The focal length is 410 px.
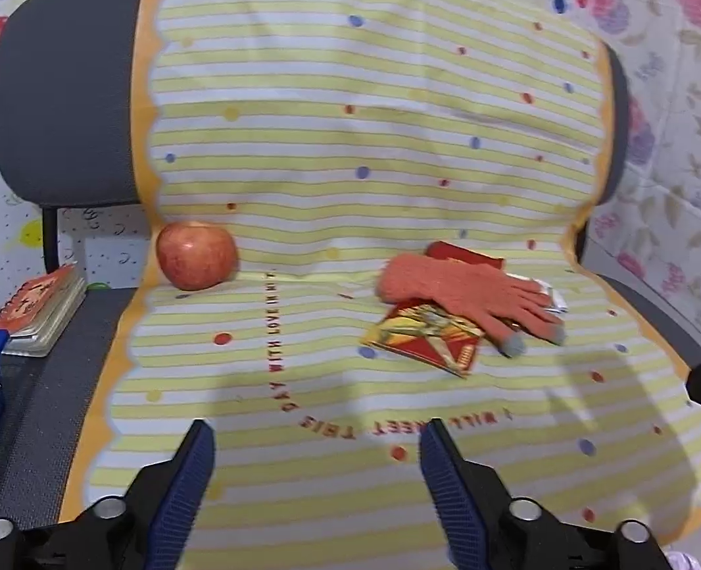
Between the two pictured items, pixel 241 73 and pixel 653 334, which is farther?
pixel 653 334

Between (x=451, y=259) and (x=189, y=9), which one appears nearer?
(x=189, y=9)

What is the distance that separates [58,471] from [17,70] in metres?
0.40

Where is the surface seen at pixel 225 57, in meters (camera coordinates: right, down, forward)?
(-0.112, -0.219, 0.328)

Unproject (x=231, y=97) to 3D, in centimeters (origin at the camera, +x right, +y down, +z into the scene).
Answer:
(-10.7, -17.9, 34.2)

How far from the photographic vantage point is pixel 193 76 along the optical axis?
328 millimetres

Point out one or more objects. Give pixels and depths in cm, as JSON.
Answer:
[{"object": "red-gold snack wrapper", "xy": [420, 334], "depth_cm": 32.4}, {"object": "notebook", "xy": [42, 307], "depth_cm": 27.7}, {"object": "red packet", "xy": [466, 257], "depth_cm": 43.7}, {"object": "red apple", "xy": [198, 255], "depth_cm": 36.1}, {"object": "orange glove", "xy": [463, 290], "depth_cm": 37.6}, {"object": "yellow striped chair cover", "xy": [344, 379], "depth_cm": 27.8}]

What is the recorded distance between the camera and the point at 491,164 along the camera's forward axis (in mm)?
445

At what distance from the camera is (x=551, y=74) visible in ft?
1.37

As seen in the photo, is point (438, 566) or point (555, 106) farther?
point (555, 106)

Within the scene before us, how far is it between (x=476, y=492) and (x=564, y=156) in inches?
19.85

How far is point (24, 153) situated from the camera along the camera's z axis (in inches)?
12.12

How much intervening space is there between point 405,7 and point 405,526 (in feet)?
1.48

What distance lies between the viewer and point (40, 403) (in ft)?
0.75

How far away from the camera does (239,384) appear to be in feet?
0.90

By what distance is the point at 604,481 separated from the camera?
0.22 metres

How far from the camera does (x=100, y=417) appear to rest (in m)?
0.23

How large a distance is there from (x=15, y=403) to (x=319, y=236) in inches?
13.26
